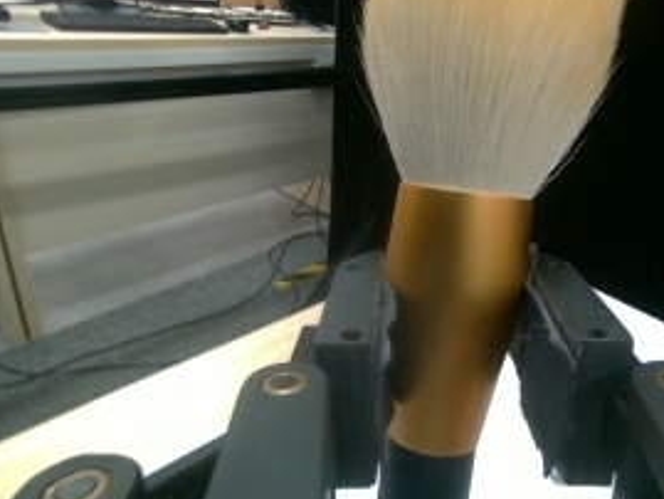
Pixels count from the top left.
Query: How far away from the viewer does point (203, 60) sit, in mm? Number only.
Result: 1417
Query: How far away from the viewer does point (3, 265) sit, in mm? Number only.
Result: 1327
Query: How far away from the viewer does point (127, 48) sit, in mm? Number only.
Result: 1277
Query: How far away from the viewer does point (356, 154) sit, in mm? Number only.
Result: 1400
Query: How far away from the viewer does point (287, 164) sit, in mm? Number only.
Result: 1822
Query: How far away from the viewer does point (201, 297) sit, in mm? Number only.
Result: 1695
